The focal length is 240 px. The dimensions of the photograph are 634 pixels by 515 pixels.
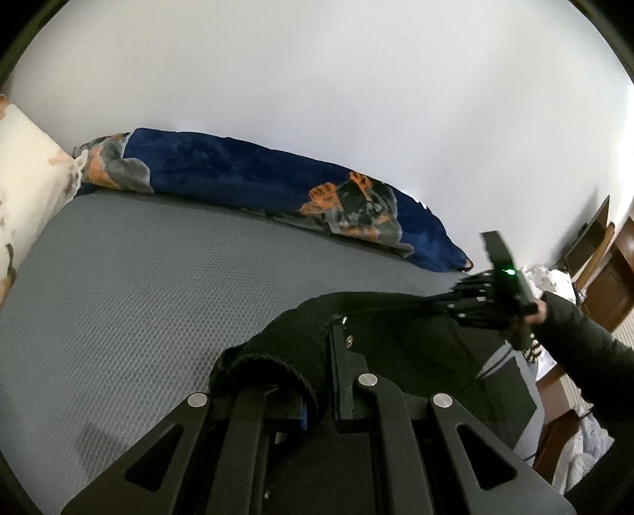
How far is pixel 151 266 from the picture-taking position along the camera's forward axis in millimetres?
248

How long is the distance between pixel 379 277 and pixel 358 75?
0.395m

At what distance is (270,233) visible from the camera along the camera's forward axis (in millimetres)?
397

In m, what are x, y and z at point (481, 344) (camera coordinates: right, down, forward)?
(0.372, 0.170, 0.442)

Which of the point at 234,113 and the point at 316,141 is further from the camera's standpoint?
the point at 316,141

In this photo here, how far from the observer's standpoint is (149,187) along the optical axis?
0.976ft

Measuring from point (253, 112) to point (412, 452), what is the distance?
465mm

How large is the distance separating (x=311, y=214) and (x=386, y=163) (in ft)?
0.728

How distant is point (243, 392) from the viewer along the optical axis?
6.7cm

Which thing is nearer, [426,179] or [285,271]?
[285,271]

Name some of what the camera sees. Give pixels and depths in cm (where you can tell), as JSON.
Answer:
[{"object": "floral pillow", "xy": [28, 178]}, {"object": "grey textured mattress", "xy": [138, 285], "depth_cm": 22.4}]

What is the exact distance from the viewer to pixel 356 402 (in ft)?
0.225

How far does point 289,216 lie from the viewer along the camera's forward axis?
16.71 inches

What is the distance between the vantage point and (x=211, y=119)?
34.1cm

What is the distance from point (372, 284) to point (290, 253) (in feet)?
0.526

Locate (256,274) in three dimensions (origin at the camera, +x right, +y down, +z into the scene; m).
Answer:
(-0.081, 0.008, 0.323)

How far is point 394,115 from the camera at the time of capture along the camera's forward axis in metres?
0.408

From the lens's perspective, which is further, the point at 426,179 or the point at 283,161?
the point at 426,179
